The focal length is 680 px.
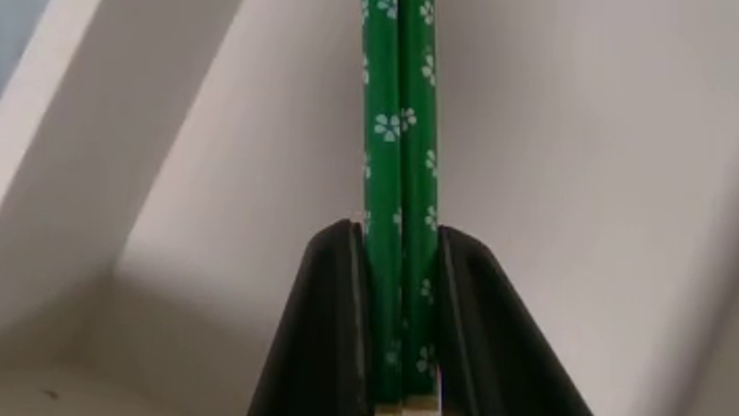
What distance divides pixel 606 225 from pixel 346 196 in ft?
0.511

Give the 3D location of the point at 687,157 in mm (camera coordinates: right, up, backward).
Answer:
(189, 29, -416)

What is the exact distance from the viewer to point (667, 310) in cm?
40.4

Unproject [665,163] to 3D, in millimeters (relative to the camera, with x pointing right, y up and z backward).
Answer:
(176, 26, -416)

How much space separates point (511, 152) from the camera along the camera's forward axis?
0.417 metres

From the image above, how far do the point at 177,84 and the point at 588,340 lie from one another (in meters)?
0.274

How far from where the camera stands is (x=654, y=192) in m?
0.415

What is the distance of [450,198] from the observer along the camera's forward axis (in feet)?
1.342

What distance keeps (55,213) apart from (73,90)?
0.061 metres

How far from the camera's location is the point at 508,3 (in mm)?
420

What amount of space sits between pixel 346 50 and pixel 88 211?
0.563ft

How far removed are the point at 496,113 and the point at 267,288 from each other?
17.1cm

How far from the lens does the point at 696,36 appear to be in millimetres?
411

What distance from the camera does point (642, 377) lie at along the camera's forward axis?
0.395m

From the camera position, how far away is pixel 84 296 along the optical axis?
0.373 metres

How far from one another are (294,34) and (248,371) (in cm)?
19.7

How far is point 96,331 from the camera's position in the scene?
0.388 meters

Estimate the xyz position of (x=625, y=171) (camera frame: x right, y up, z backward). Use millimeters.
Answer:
(152, 21, -416)
